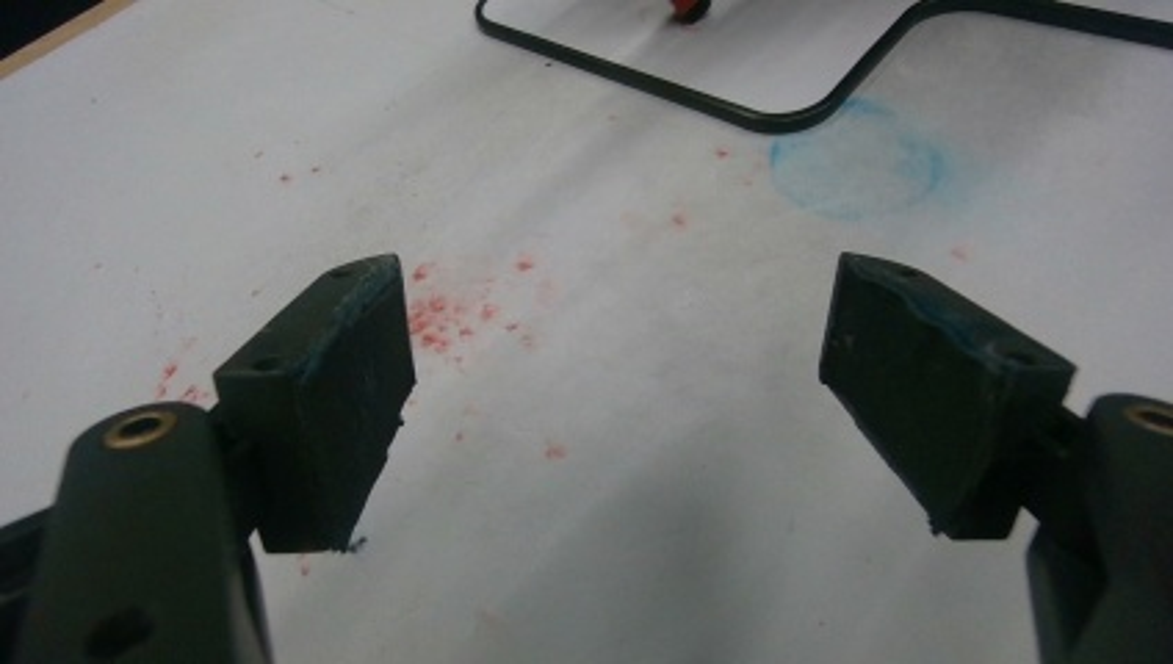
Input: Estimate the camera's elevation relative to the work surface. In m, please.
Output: 0.127 metres
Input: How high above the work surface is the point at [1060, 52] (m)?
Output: 0.000 metres
